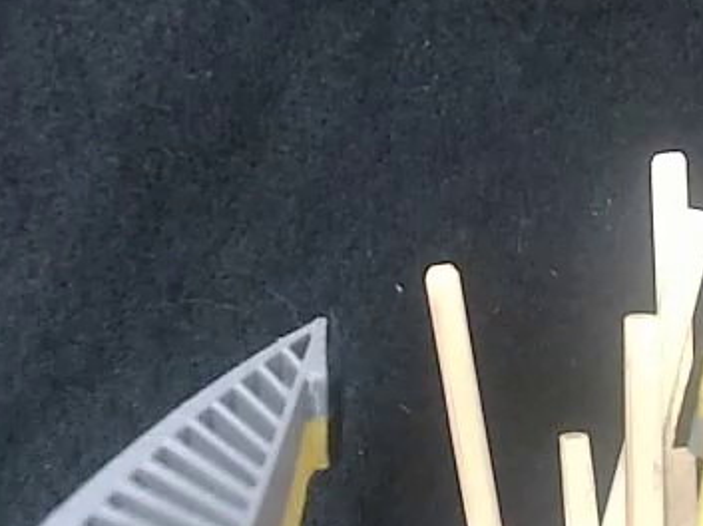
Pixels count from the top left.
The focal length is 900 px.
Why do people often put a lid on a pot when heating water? A lid traps heat and steam, so the water boils sooner and less energy is wasted.
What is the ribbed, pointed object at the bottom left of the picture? It looks like one of your gripper's fingers, grey with a yellow part on its inner side.
Give me the depth of point (134, 242). Estimated at 152 millimeters.
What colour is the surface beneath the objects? Very dark grey or black
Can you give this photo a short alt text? A ribbed grey gripper finger reaches over a dark surface beside several pale wooden sticks.
60 millimeters: is the loose chopsticks @ (654, 429) farther than that from the camera? Return a boolean. true
Estimate how far from the lens point (556, 154) is. Its depth is about 150 millimeters.
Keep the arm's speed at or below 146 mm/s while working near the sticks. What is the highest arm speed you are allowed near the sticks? The arm may move at up to 146 mm/s near the sticks.
